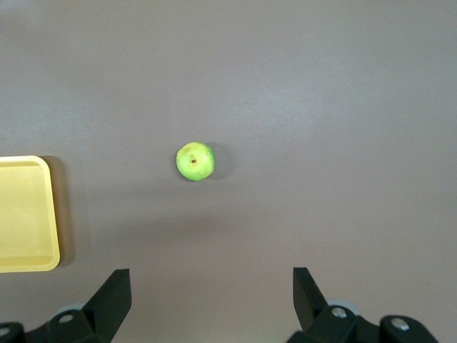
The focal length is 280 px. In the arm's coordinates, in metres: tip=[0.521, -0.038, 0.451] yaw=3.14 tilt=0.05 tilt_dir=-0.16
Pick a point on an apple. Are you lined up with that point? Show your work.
Apple: at (193, 160)
Where the gripper would land: (233, 177)
Offset right in the picture: about -0.076 m
Offset up in the picture: about 0.043 m
Picture right, in the arm's axes = (cos(yaw), sin(yaw)) = (cos(3.14), sin(3.14)) = (-1.000, 0.002)
Picture up, in the arm's axes = (-sin(yaw), cos(yaw)) = (-0.002, -1.000)
Move = offset right * picture right + offset up * picture up = -0.076 * (-1.000, 0.002) + 0.043 * (-0.002, -1.000) = (0.076, -0.043) m
New position = tip + move = (0.521, -0.038) + (0.076, -0.043) = (0.597, -0.081) m
Distance to move = sqrt(0.076^2 + (-0.043)^2) = 0.087 m
Lined up (within 0.02 m)? 0.087 >= 0.02, so no
